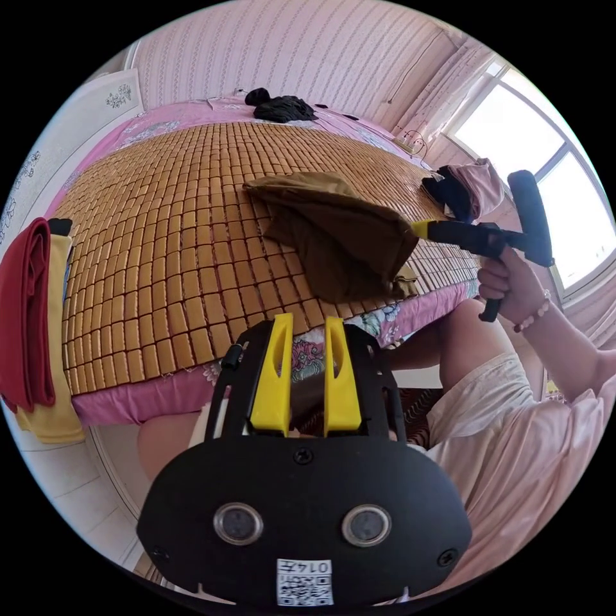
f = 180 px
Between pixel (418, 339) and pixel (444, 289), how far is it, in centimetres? approximately 22.0 centimetres
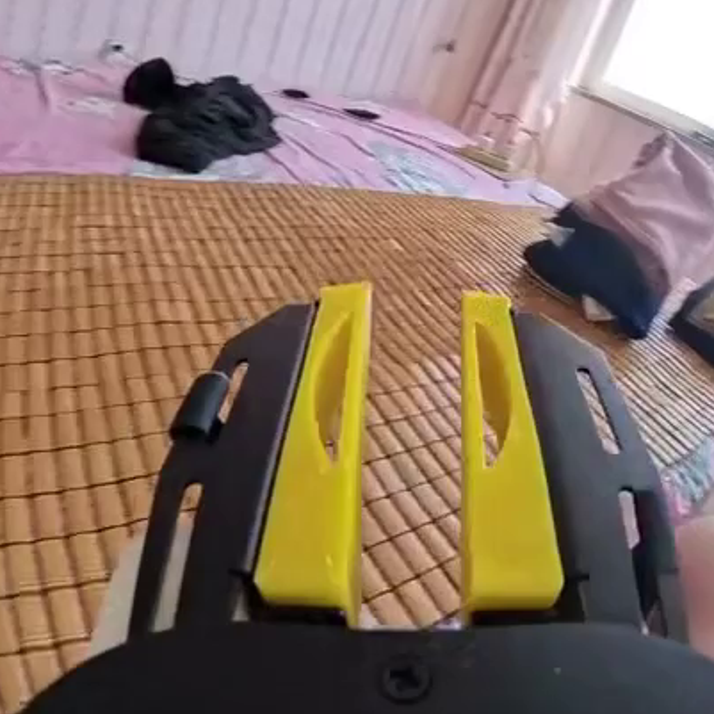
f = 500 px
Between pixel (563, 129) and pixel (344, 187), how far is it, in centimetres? approximately 188.5 centimetres
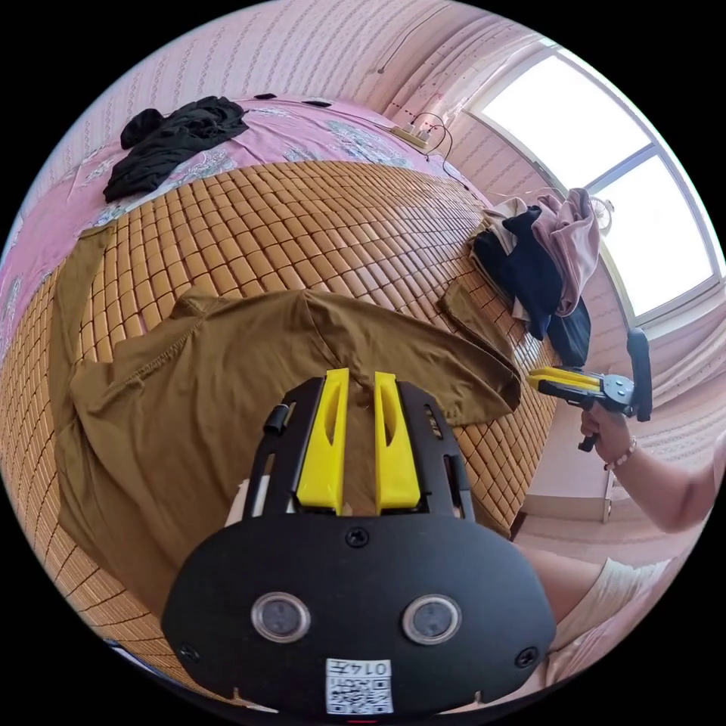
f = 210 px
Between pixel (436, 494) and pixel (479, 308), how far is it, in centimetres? approximately 50.3 centimetres
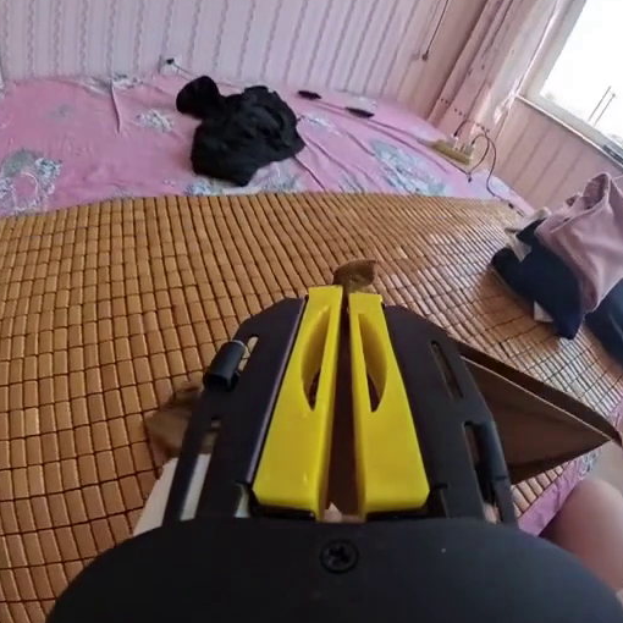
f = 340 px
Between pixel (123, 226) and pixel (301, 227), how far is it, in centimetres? approximately 42.2 centimetres
